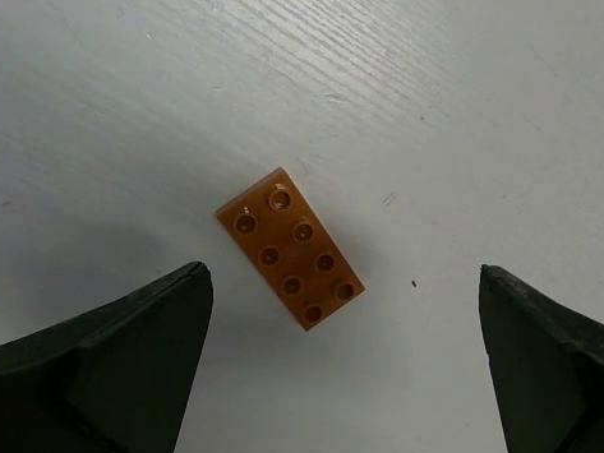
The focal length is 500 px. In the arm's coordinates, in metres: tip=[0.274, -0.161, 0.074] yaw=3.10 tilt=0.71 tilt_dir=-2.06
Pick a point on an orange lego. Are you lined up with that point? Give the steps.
Orange lego: at (270, 220)
Where the gripper would land if it went straight down: (301, 229)
Gap right in the picture ≈ -0.011 m
Gap up in the picture ≈ 0.004 m
Picture right, in the arm's axes = (cos(yaw), sin(yaw)) = (cos(3.10), sin(3.10)) = (-0.999, 0.042)
Picture up, in the arm's axes = (-sin(yaw), cos(yaw)) = (-0.042, -0.999)
Move = gap right · picture right + gap up · picture up = -0.011 · (-0.999, 0.042) + 0.004 · (-0.042, -0.999) = (0.011, -0.004) m
New position = tip + move = (0.274, -0.161) + (0.011, -0.004) = (0.285, -0.165) m
Distance to move = √(0.011² + (-0.004)²) = 0.012 m
Lined up (within 0.02 m)? 0.012 < 0.02, so yes
